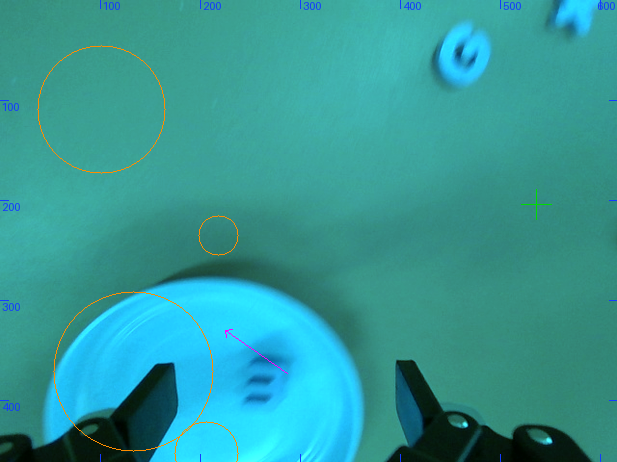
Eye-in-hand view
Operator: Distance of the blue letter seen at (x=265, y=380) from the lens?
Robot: It's 25.7 cm away.
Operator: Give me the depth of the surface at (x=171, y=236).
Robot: Somewhere near 24.1 cm.
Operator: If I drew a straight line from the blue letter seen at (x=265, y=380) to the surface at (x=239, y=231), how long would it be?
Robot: ~10.5 cm
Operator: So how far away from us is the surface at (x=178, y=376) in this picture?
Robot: Its depth is about 25.0 cm.
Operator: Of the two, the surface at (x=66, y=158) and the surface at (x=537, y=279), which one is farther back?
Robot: The surface at (x=537, y=279) lies farther out.
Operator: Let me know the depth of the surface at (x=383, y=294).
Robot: Close to 26.3 cm.
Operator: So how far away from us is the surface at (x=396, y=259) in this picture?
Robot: The surface at (x=396, y=259) sits about 25.9 cm away.
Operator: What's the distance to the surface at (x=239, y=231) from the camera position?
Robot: I'd estimate 24.5 cm.
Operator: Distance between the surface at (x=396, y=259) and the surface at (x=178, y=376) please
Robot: It comes to 16.9 cm.
